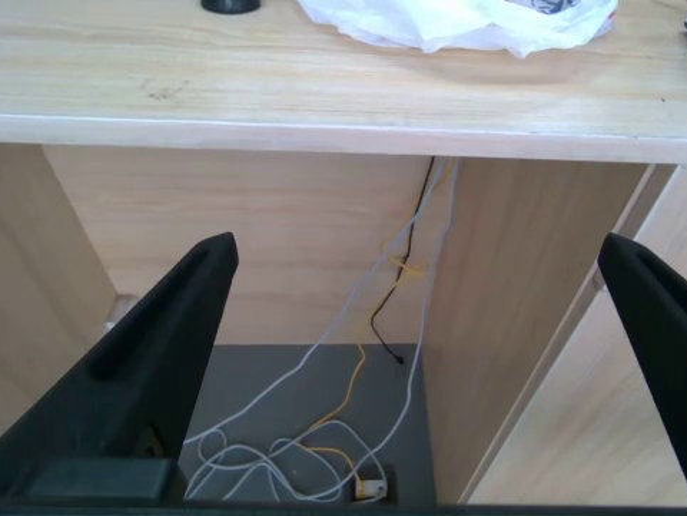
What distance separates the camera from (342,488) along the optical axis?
3.479ft

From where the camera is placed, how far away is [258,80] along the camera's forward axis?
34.3 cm

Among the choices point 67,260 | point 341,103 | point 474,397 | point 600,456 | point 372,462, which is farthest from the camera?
point 372,462

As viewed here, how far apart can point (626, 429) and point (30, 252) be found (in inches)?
38.25

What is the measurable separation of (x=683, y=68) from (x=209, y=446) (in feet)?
3.765

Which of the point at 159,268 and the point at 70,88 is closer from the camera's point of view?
the point at 70,88

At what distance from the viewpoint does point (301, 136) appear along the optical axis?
311mm

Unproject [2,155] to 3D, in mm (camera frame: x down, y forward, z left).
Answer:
(-157, 773, 524)

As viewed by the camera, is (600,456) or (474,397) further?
(474,397)

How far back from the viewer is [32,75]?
0.351 meters

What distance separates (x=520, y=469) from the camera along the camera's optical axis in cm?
69.9

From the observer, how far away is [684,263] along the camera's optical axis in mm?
405

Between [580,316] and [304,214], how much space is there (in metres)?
0.615

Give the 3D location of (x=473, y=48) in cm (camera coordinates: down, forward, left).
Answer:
(-16.3, 35.9, -10.1)

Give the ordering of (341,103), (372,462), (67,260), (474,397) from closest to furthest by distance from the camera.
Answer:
(341,103) < (474,397) < (67,260) < (372,462)

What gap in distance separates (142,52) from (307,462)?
96.4 centimetres

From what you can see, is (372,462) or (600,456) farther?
(372,462)

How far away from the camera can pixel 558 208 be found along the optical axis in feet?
1.531

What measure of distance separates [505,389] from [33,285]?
790 millimetres

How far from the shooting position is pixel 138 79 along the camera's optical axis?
1.135 feet

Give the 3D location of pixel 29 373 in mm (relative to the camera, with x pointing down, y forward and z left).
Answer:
(196, 835, 529)

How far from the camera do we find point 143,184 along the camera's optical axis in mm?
917

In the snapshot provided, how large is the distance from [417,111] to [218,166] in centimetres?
63.9
